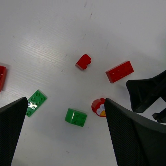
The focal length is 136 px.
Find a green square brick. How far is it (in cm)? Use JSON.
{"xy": [76, 117], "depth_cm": 32.9}
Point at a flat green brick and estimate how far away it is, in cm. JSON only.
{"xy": [36, 102], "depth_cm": 33.2}
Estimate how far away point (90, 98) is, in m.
0.352
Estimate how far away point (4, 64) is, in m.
0.321
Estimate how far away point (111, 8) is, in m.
0.344
